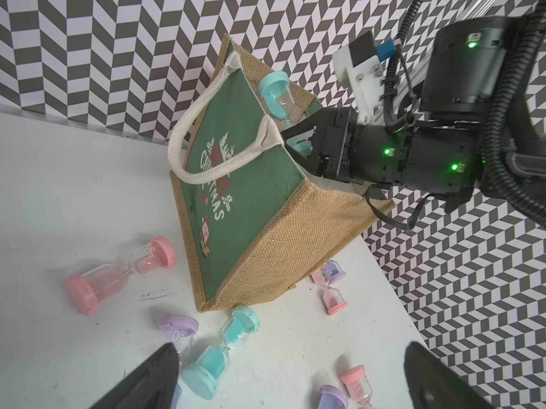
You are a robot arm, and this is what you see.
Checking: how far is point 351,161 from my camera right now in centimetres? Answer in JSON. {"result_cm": 23.6}
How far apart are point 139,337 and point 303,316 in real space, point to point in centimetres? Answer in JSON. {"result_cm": 26.0}
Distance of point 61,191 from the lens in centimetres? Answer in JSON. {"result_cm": 29.5}
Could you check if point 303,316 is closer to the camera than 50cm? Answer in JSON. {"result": true}
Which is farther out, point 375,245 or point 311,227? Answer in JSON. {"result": "point 375,245"}
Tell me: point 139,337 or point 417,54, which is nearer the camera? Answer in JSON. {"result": "point 139,337"}
